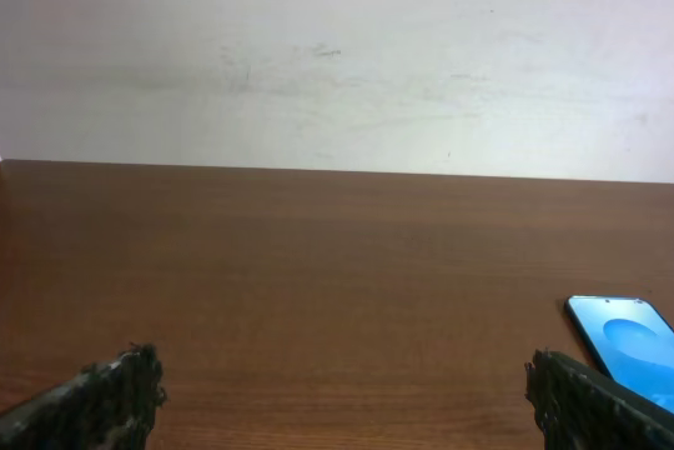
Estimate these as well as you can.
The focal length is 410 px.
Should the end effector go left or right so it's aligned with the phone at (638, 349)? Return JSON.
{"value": "right"}

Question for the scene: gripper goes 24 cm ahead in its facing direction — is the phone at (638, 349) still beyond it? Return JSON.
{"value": false}

